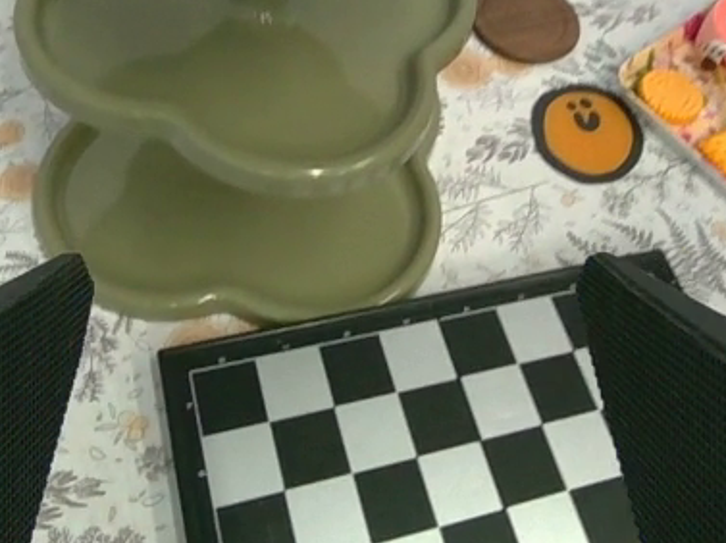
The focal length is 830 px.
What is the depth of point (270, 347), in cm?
45.3
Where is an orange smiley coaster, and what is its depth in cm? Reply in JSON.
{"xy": [588, 131], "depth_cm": 59.6}
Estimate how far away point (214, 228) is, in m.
0.51
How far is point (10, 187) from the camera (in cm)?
51.0
